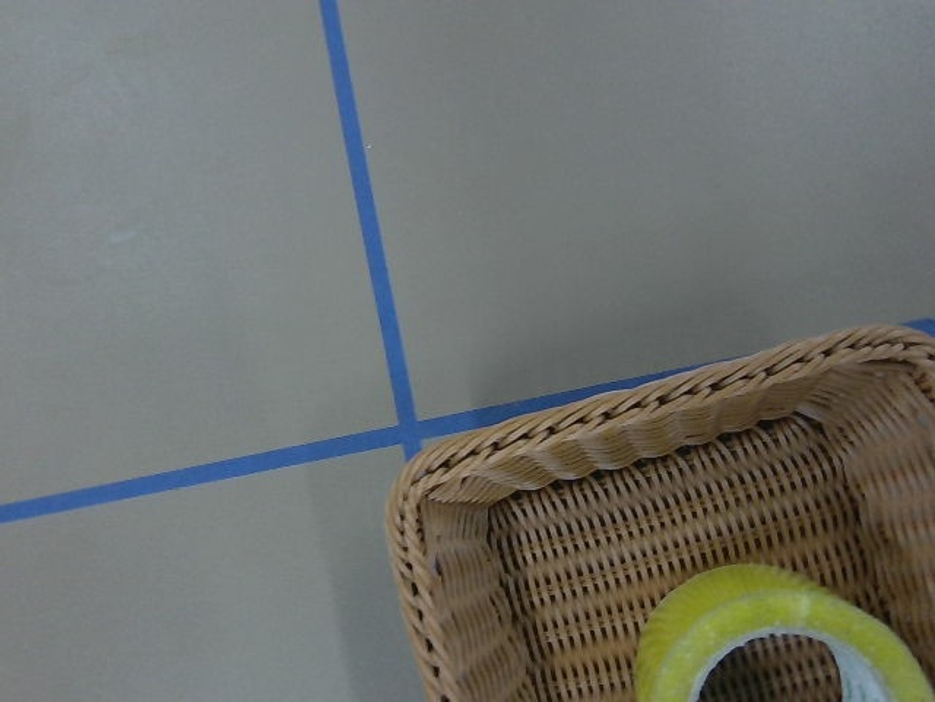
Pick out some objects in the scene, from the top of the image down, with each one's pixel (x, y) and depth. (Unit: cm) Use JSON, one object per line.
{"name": "brown wicker basket", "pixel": [532, 555], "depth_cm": 33.9}
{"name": "yellow tape roll", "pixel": [719, 610], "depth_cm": 27.8}

